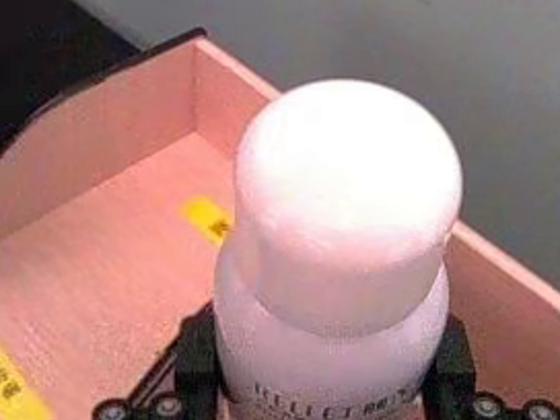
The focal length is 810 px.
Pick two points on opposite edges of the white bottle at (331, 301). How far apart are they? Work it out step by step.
True size ≈ 4.0 cm
Edges: (214, 288), (445, 315)
Size in pixels = √((445 − 214)² + (315 − 288)²) = 233 px
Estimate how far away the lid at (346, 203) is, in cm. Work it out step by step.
True size ≈ 4.0 cm
Edges: (339, 335), (353, 80)
Size in pixels = √((353 − 339)² + (335 − 80)²) = 255 px
Depth = focal length × true size / size in pixels = 810 × 4.0 / 255 = 12.7 cm
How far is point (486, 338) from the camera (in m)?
0.29
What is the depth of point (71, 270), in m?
0.32
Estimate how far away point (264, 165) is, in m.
0.12
